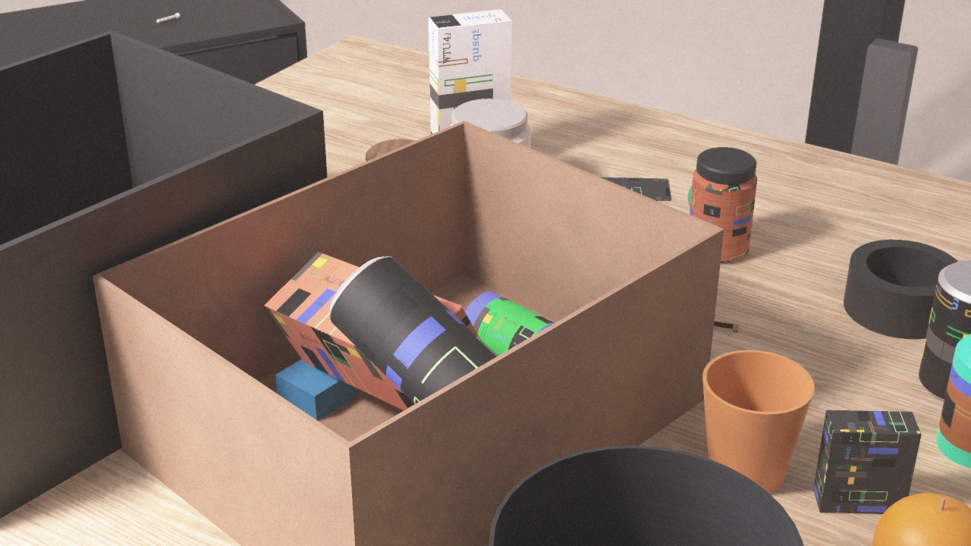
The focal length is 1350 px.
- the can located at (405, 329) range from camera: 95 cm
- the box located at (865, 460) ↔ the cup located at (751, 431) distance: 9 cm
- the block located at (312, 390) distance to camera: 114 cm
